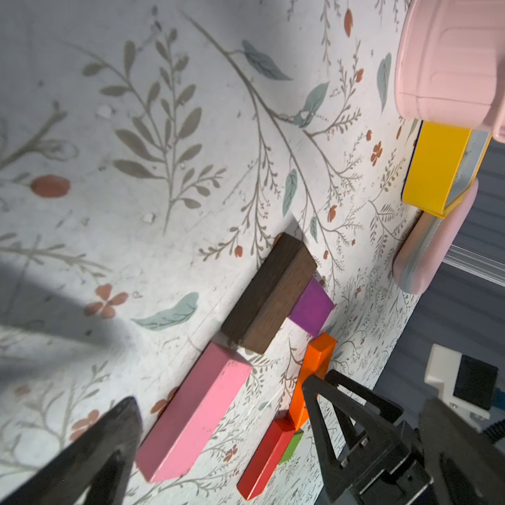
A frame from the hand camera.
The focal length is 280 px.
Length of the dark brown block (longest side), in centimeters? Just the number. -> 5.8
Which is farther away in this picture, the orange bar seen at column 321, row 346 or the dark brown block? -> orange bar
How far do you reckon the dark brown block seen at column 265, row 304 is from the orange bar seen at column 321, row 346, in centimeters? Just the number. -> 12.9
